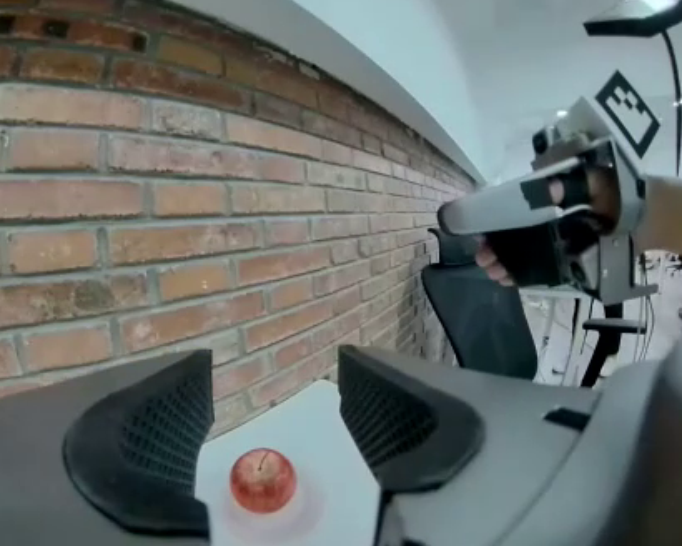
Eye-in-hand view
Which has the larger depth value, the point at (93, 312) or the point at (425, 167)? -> the point at (425, 167)
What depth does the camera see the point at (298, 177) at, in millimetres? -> 452 millimeters
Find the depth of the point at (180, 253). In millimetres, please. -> 285 millimeters
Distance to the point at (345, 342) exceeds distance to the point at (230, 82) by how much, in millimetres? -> 325 millimeters
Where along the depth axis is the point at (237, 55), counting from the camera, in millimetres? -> 302 millimeters
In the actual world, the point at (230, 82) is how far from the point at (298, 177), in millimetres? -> 212 millimeters
